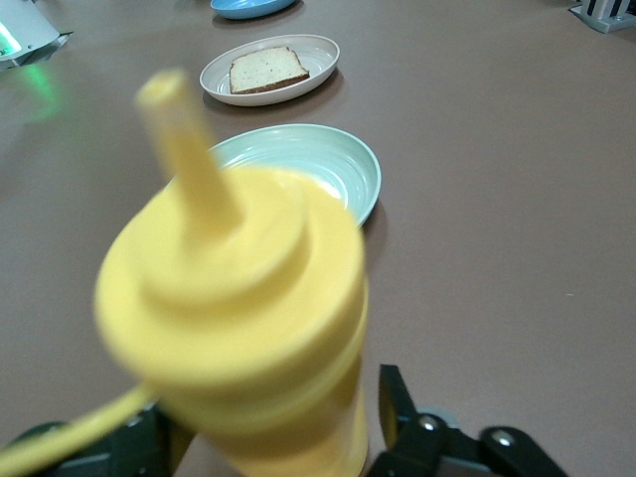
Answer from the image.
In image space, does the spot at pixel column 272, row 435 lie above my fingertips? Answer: no
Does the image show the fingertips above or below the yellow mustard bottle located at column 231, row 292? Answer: below
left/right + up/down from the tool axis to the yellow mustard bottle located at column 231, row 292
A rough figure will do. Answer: left by 1 cm; up by 6 cm
